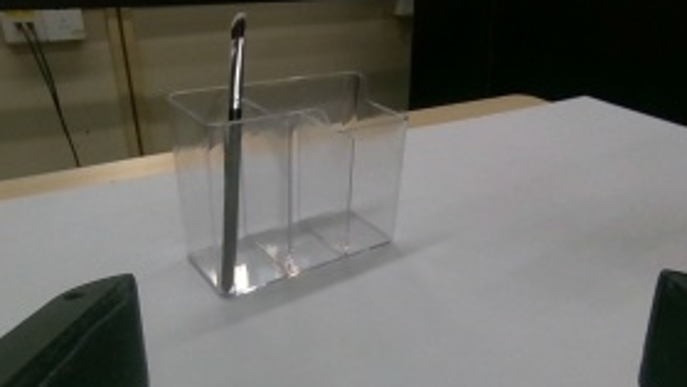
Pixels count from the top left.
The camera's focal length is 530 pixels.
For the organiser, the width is 13.0 centimetres.
